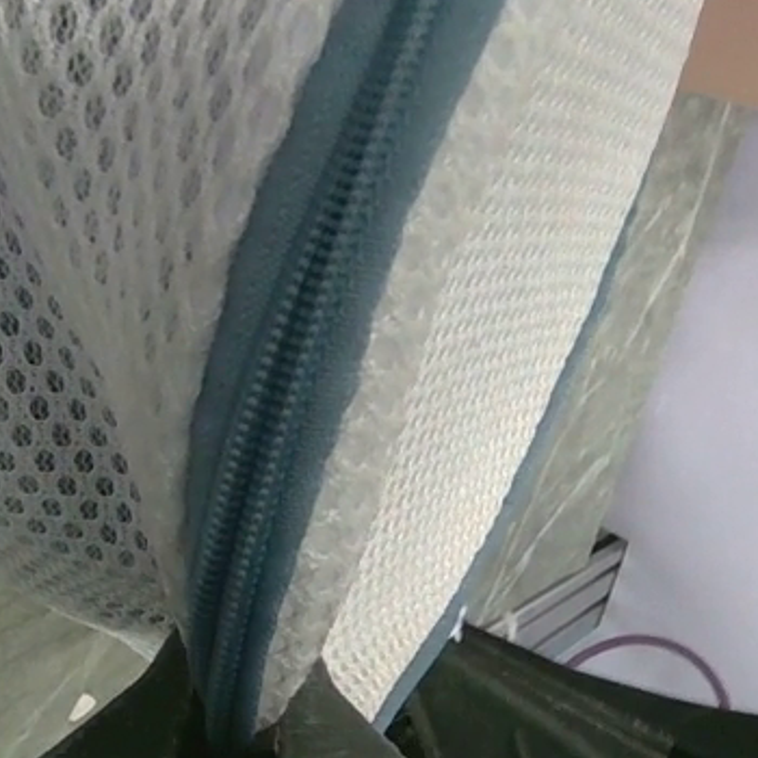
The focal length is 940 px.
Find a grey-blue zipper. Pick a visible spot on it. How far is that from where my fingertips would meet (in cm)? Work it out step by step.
Where the fingertips would meet: pixel (253, 620), depth ≈ 14.9 cm
Grey-blue zipper: pixel (406, 40), depth ≈ 7.5 cm
Ahead = object depth − fingertip depth = 7.5 − 14.9 = -7.4 cm
Right of the fingertips ≈ 1.5 cm
Down from the fingertips ≈ -5.5 cm
Straight-line distance = √(ahead² + right² + down²) = √((-7.4)² + 1.5² + (-5.5)²) = 9.3 cm
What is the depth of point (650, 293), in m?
0.514
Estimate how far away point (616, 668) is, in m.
0.705
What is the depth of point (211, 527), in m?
0.092
